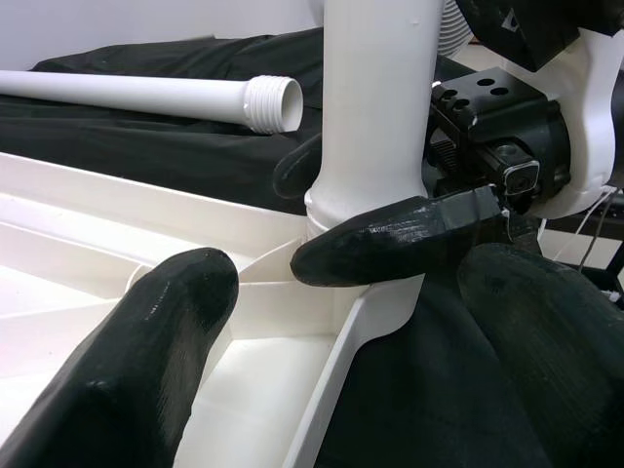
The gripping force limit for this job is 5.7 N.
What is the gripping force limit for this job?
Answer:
The gripping force limit is 5.7 N.
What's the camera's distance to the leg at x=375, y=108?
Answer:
0.122 m
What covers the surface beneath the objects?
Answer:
Black cloth
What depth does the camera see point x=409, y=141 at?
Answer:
0.128 m
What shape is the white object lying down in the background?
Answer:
It is a long, hollow cylinder.
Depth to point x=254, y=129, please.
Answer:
0.359 m
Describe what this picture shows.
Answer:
Black robot gripper fingers surround a white tube standing at the corner of a white plastic panel, with another white tube lying behind it.
